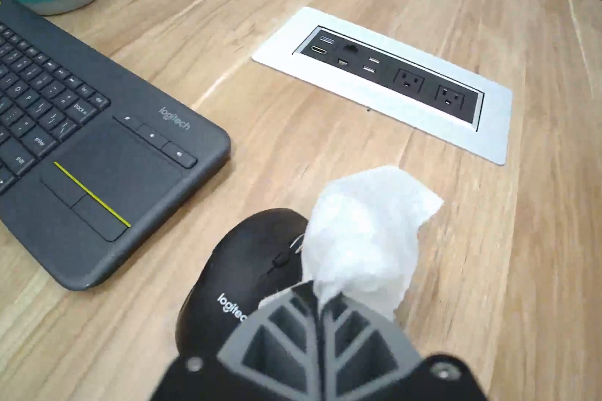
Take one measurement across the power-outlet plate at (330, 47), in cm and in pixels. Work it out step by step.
Actual size ≈ 17.9 cm
Edges: (310, 39), (477, 108)
Apparent size = √((477 − 310)² + (108 − 39)²) = 181 px
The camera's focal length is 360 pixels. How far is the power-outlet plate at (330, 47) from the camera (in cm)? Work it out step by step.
Depth = focal length × actual size / apparent size = 360 × 17.9 / 181 = 35.6 cm
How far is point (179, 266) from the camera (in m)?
0.210
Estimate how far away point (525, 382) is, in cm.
20.0
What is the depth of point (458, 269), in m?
0.238
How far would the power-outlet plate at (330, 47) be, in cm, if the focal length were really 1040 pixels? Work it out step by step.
Depth = focal length × actual size / apparent size = 1040 × 17.9 / 181 = 102.9 cm
